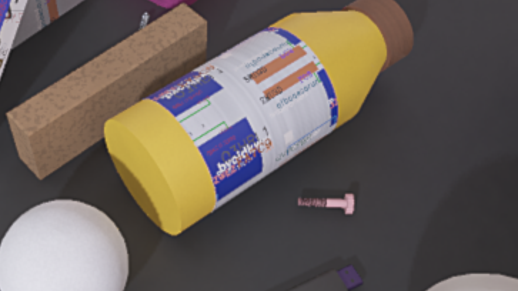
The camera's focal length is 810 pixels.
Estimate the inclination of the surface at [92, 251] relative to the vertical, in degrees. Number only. 54
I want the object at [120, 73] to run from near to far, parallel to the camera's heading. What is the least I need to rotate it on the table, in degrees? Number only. 41
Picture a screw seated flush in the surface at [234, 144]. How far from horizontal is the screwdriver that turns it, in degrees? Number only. 42
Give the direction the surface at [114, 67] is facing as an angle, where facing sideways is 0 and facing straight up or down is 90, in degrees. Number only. 88
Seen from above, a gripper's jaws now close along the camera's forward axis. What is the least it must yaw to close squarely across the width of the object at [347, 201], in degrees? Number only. 0
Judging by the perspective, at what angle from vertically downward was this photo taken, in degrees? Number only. 36
